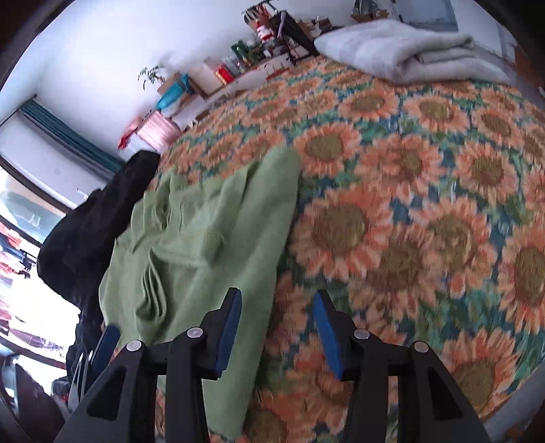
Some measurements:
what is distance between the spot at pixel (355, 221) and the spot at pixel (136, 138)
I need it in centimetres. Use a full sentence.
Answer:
The distance from the spot at pixel (355, 221) to the spot at pixel (136, 138) is 272 centimetres.
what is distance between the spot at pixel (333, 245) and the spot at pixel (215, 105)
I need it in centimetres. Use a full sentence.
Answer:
The distance from the spot at pixel (333, 245) to the spot at pixel (215, 105) is 203 centimetres.
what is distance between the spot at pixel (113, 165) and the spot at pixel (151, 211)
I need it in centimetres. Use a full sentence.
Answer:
The distance from the spot at pixel (113, 165) to the spot at pixel (151, 211) is 284 centimetres.
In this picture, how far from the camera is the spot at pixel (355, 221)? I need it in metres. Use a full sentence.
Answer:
Seen from the camera, the spot at pixel (355, 221) lies at a depth of 0.13 metres.
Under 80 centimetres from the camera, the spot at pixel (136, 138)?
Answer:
no
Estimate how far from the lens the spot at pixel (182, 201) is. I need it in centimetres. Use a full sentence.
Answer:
The spot at pixel (182, 201) is at a depth of 23 centimetres.
